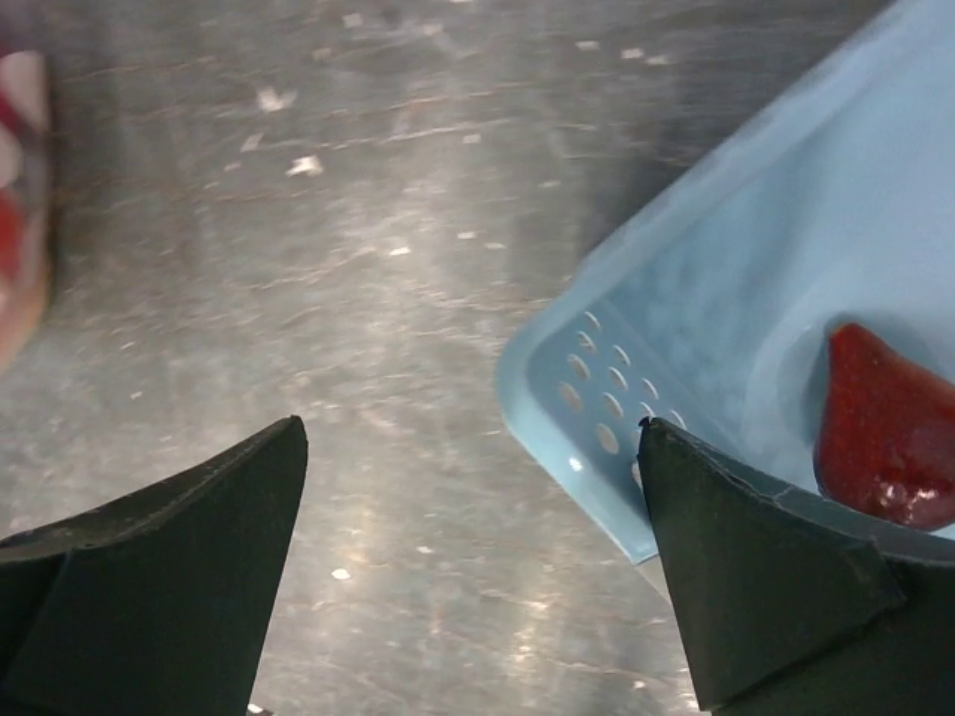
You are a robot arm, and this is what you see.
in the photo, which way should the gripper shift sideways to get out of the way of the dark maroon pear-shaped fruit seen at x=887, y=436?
left
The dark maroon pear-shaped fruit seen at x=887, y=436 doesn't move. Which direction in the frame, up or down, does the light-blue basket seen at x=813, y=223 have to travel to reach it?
down
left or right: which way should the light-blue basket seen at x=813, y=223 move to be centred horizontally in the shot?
left
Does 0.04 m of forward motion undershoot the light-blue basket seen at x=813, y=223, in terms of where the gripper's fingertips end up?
yes
